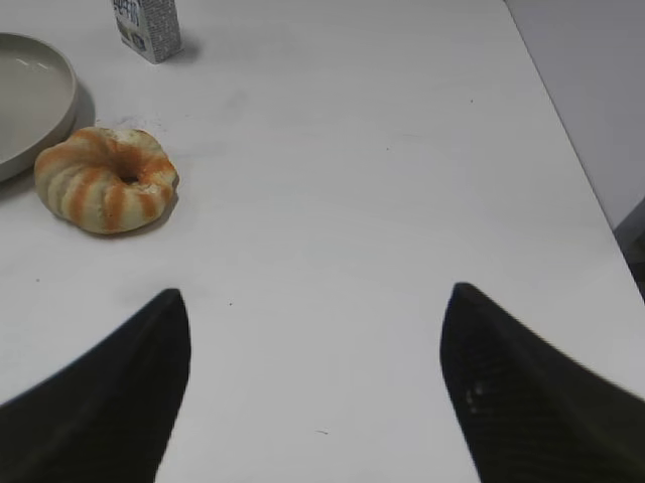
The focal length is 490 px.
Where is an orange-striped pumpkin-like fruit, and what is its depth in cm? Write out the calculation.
Position in the image: (105, 179)
Edges: (36, 176), (173, 185)
Span in pixels = sqrt((173 - 36)**2 + (185 - 176)**2) = 137 px
Real span ~ 10.9 cm
Distance from the camera = focal length * real span / span in pixels = 490 * 10.9 / 137 = 39.0 cm
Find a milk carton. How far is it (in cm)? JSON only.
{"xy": [147, 27], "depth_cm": 52.3}
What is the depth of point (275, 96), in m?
0.53
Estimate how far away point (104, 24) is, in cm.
60.5
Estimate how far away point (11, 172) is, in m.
0.44
